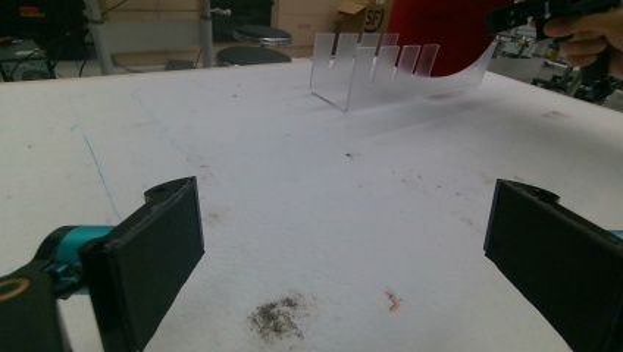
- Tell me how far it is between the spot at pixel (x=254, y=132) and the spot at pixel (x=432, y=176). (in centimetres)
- 15.5 cm.
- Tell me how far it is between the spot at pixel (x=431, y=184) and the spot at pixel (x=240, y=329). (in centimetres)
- 17.7 cm.
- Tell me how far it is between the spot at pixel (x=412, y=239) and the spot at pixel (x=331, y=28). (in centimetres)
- 330.6 cm.
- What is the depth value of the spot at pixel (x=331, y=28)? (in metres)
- 3.138 m.
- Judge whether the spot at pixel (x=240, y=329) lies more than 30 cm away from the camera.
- No.
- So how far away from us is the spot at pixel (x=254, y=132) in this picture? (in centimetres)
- 28.2 cm.
